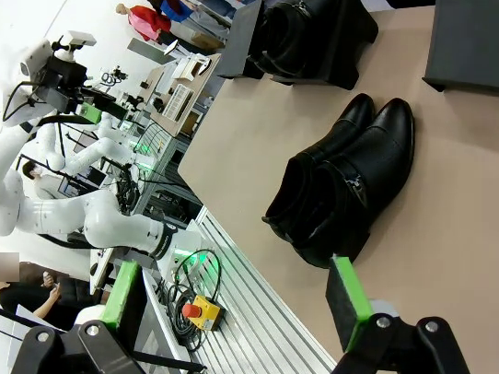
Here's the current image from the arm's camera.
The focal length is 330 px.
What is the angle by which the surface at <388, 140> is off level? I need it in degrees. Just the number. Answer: 36
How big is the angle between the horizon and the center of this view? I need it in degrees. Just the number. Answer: 30
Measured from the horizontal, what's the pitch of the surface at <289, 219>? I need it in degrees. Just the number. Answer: 9
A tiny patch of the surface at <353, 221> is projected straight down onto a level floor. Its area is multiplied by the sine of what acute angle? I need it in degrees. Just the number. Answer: 10
